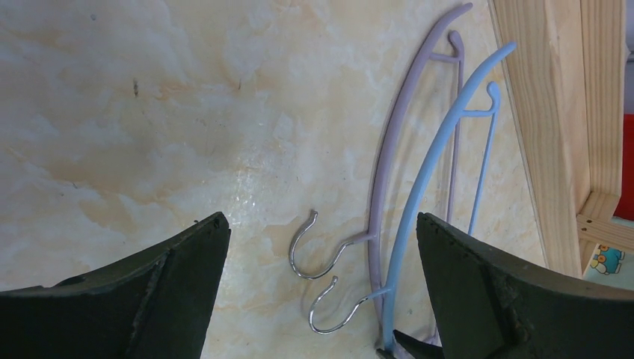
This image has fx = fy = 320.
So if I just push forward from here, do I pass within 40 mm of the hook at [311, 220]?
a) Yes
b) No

b

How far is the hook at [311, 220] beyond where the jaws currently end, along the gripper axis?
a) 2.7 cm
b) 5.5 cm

b

